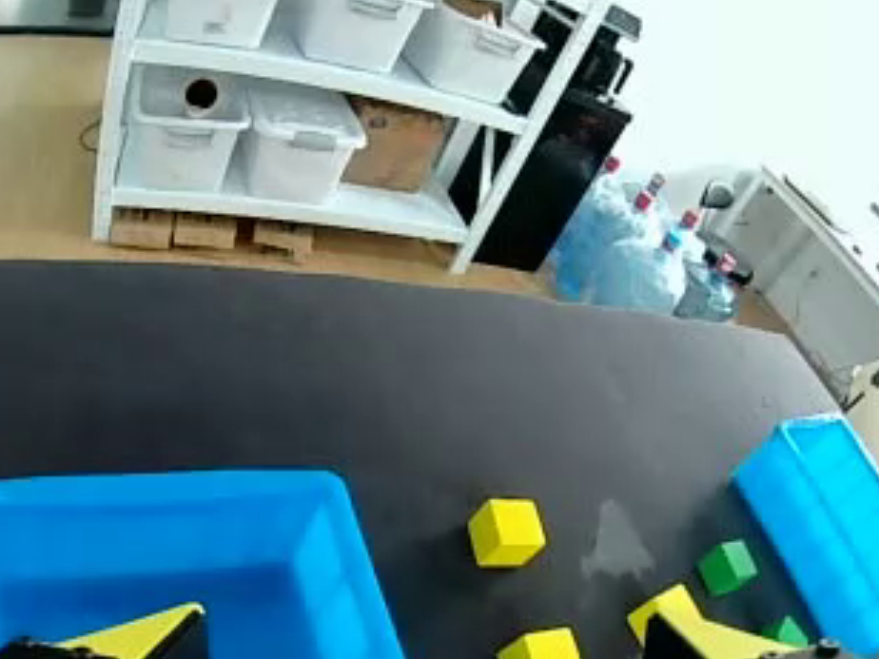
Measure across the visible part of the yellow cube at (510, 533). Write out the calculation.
Real size ≈ 4.1 cm
Edge pixels: (472, 533), (543, 533)
Size in the image = 543 − 472 = 71 px
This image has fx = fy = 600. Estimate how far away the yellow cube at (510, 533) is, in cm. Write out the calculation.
Depth = focal length × real size ÷ size in the image = 600 × 4.1 ÷ 71 = 34.6 cm
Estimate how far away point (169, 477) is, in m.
0.222
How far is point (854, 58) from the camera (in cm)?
227.7
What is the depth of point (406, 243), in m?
1.873
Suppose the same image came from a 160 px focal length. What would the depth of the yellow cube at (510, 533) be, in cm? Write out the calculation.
Depth = focal length × real size ÷ size in the image = 160 × 4.1 ÷ 71 = 9.2 cm
